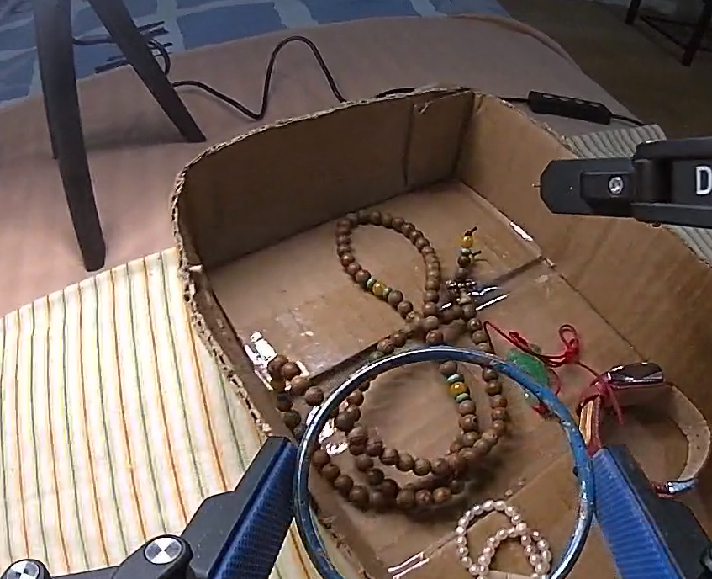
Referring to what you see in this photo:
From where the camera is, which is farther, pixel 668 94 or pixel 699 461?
pixel 668 94

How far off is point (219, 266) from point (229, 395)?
6.5 cm

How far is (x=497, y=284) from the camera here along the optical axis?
242 mm

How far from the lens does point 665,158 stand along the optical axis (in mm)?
81

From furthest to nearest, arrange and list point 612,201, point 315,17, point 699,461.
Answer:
point 315,17 > point 699,461 > point 612,201

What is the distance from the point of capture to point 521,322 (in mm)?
229

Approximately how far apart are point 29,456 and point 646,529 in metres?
0.226

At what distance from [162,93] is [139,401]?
19.5cm

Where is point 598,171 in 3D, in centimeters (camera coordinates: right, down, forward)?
(7.3, -3.7, 14.3)

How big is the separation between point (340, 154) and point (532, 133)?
95mm

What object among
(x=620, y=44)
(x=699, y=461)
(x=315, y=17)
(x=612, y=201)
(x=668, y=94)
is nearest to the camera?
(x=612, y=201)

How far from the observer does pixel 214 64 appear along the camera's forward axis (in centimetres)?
40.1

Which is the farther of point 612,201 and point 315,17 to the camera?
point 315,17

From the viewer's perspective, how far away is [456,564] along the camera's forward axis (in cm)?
15.8

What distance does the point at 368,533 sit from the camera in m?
0.169

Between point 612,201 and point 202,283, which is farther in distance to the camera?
point 202,283

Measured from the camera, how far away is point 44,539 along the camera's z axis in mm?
163

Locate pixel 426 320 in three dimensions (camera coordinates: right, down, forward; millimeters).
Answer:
(29, 13, 216)

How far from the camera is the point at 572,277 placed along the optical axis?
244 mm

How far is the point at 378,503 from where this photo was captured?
17.3cm

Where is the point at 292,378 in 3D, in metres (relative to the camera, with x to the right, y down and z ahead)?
(-0.025, 0.034, 0.202)

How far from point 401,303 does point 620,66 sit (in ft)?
4.596

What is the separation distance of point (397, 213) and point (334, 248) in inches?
1.69
